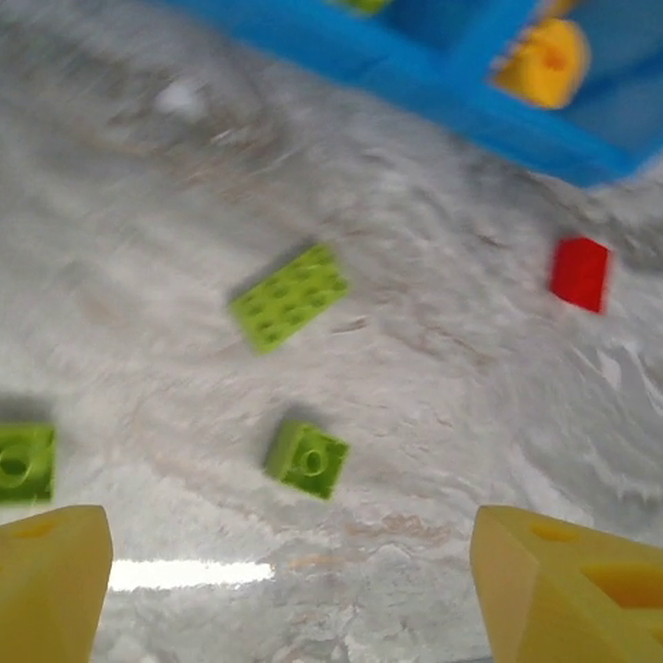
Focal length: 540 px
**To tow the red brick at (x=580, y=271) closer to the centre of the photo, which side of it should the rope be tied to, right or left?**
left

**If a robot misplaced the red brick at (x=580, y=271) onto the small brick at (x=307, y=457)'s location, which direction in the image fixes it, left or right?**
right

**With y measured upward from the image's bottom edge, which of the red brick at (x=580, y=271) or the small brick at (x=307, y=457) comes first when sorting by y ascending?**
the small brick

